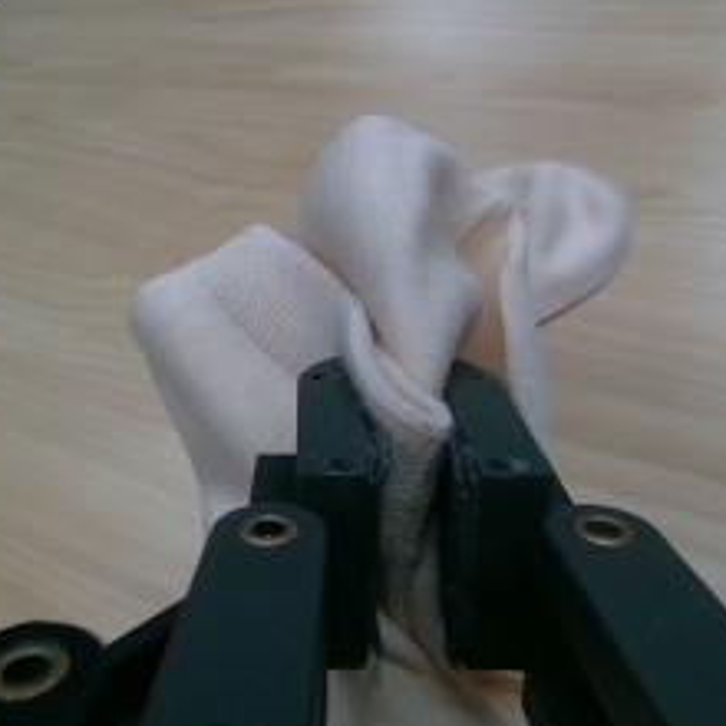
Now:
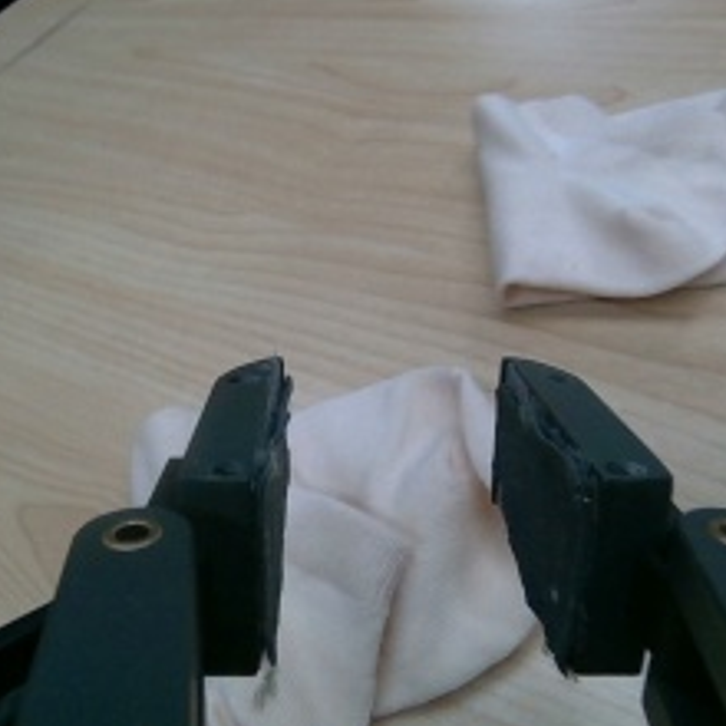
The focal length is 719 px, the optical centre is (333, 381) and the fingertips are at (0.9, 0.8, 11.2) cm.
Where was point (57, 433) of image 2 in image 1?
out of view
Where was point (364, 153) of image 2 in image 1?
[219, 219]
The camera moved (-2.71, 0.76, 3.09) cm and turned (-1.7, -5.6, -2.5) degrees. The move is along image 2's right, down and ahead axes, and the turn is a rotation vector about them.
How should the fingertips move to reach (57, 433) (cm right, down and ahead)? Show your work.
In image 1: out of view, so can't triangulate
Estimated depth ≈ 22.5 cm
Right of the camera = (x − centre x) × depth ÷ focal length = (57 − 333) × 22.5 ÷ 719 = -8.6 cm
Down from the camera = (y − centre y) × depth ÷ focal length = (433 − 381) × 22.5 ÷ 719 = 1.6 cm
Offset = (right, down, depth) − fingertips = (-8.6, 1.6, 22.5) − (0.9, 0.8, 11.2) = (-9.5, 0.8, 11.3) cm
Is that point where the fingertips would close? no
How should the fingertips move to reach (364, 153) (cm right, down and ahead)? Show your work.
In image 1: (219, 219)
Lens distortion: small
Corrected for the turn = (219, 219) rotated by (1.7, 5.6, 2.5) degrees = (297, 195)
Disparity in x = 297 − 364 = -67 px
Pixels from centre = 297 − 333 = -36 px
Depth = (focal length × move right − pixels from centre × move ahead) ÷ disparity = (719 × (-2.71) − (-36) × 3.09) ÷ (-67) = (-1948.49 − (-111.24)) ÷ (-67) = -1837.25 ÷ (-67) = 27.4 cm
Right of the camera = (x − centre x) × depth ÷ focal length = (364 − 333) × 27.4 ÷ 719 = 1.2 cm
Down from the camera = (y − centre y) × depth ÷ focal length = (153 − 381) × 27.4 ÷ 719 = -8.7 cm
Offset = (right, down, depth) − fingertips = (1.2, -8.7, 27.4) − (0.9, 0.8, 11.2) = (0.3, -9.5, 16.2) cm
Is that point where the fingertips would close? no
